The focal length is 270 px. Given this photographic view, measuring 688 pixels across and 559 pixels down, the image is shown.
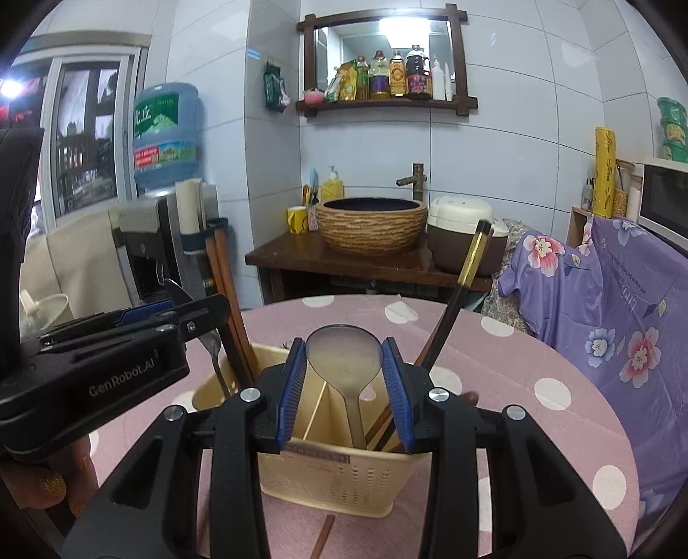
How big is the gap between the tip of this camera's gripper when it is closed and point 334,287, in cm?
105.4

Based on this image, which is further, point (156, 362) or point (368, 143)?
point (368, 143)

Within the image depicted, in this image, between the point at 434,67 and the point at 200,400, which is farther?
the point at 434,67

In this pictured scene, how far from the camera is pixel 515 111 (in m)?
0.764

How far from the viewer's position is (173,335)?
0.233 ft

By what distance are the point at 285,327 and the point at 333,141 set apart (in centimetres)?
92.1

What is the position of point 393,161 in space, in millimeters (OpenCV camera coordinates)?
(210, -492, 1032)

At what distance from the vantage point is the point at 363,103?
900 millimetres

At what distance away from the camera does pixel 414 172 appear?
947 millimetres

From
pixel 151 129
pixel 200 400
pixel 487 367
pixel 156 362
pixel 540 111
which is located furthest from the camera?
pixel 540 111

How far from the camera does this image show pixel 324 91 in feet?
3.222

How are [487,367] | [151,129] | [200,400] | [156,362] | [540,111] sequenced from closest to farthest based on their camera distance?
[156,362], [200,400], [487,367], [151,129], [540,111]

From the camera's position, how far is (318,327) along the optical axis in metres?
0.474

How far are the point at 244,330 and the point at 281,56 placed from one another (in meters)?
1.186

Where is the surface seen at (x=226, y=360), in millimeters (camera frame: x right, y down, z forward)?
(-86, 60, 172)

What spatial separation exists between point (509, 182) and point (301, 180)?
3.095ft

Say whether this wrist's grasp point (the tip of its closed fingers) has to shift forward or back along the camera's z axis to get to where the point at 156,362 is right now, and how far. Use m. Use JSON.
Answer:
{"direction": "back", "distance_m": 0.066}

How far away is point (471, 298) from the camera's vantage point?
0.714 metres

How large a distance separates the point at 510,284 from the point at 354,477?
66.9cm

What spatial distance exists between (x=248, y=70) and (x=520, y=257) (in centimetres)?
107.4

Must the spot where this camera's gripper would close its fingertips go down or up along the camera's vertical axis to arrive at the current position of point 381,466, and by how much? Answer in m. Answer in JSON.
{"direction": "down", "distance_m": 0.063}

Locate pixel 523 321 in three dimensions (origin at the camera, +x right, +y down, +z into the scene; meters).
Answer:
(0.497, 0.122, 0.602)

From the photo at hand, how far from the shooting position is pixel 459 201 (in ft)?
2.129

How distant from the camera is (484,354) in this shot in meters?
0.379

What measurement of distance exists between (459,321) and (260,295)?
77.2cm

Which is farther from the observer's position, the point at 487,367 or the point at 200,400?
the point at 487,367

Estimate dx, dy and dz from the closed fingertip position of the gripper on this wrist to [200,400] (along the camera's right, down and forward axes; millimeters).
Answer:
(-95, 44, 11)
